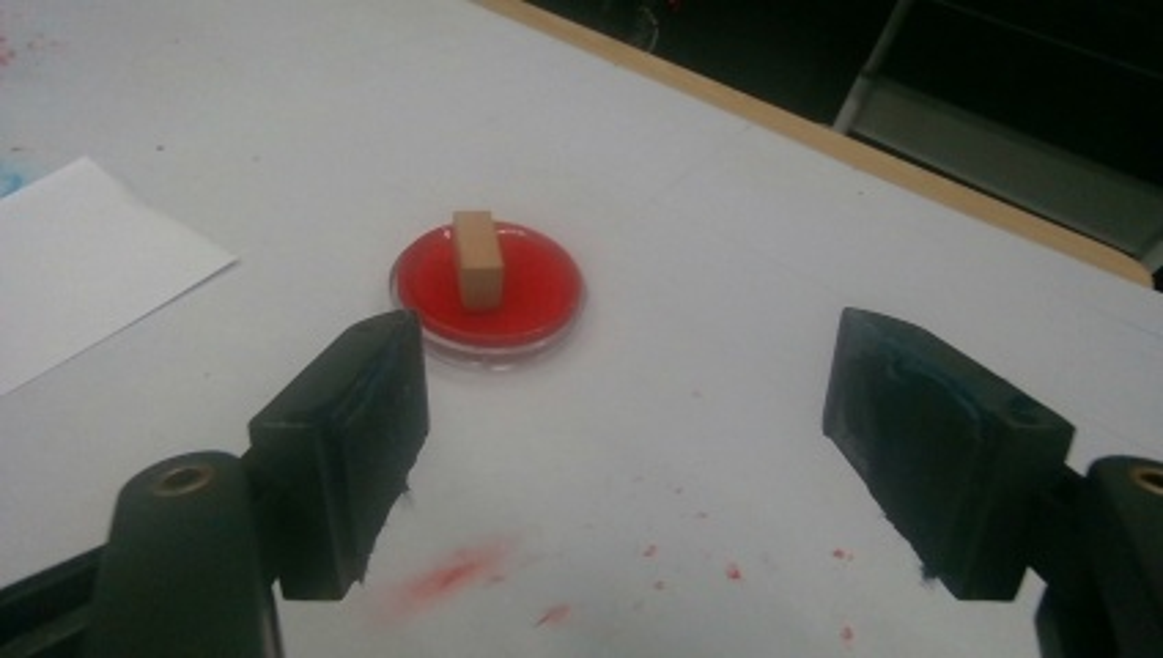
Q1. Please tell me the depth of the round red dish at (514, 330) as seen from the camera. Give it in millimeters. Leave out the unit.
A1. 226

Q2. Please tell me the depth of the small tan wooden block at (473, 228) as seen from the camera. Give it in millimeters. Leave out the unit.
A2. 229

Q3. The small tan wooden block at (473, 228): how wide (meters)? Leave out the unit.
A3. 0.016

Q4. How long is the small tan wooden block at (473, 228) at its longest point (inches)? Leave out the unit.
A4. 1.5

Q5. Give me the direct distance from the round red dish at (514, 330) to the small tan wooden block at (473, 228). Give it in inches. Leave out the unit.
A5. 1.7

